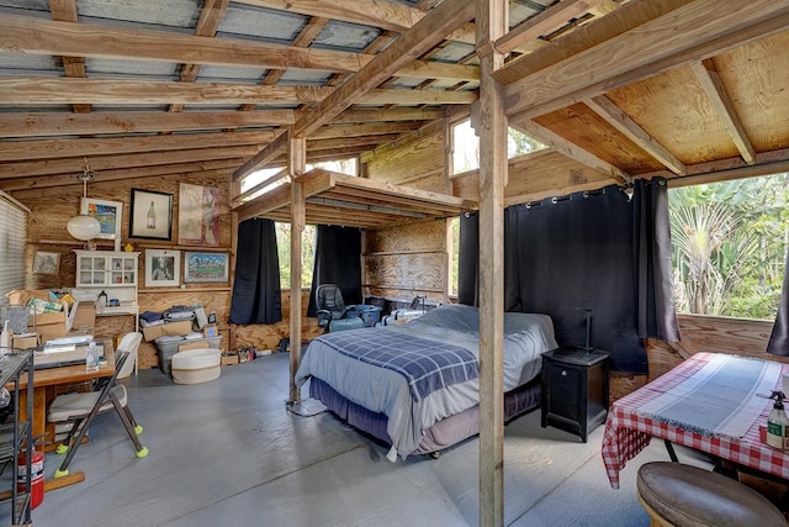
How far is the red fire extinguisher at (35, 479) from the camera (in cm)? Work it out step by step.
Edges: (32, 450), (33, 509)
Actual size ≈ 34.3 cm
Size in pixels = √((33 - 32)² + (509 - 450)²) = 59 px
Focal length ≈ 360 px
Depth = focal length × actual size / size in pixels = 360 × 34.3 / 59 = 209.3 cm
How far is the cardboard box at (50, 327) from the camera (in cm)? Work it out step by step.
Edges: (28, 327), (66, 327)
Actual size ≈ 33.0 cm
Size in pixels = 66 - 28 = 38 px
Depth = focal length × actual size / size in pixels = 360 × 33.0 / 38 = 312.6 cm
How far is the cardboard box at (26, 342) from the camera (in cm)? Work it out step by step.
Edges: (11, 341), (38, 341)
Actual size ≈ 20.2 cm
Size in pixels = 38 - 11 = 27 px
Depth = focal length × actual size / size in pixels = 360 × 20.2 / 27 = 269.3 cm
